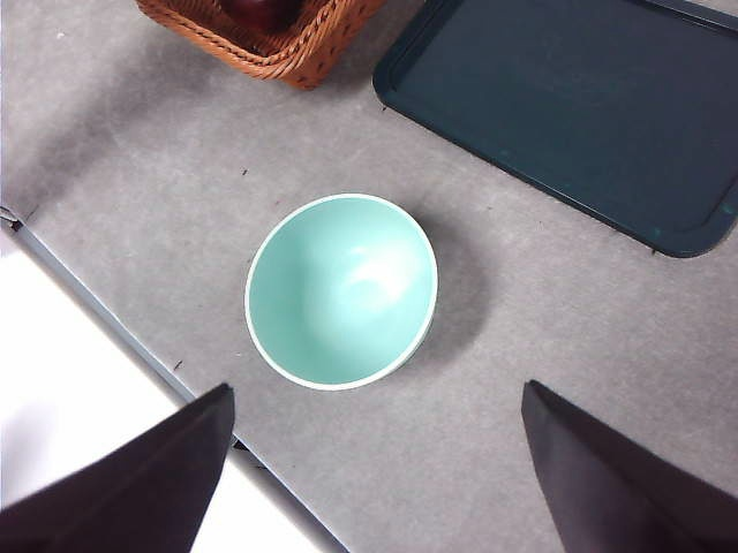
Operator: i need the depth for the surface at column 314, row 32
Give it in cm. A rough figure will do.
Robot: 36 centimetres
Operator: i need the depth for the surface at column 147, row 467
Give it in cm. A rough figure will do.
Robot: 9 centimetres
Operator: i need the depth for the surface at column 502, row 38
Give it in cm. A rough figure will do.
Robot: 39 centimetres
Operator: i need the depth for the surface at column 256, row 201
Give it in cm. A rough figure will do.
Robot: 41 centimetres
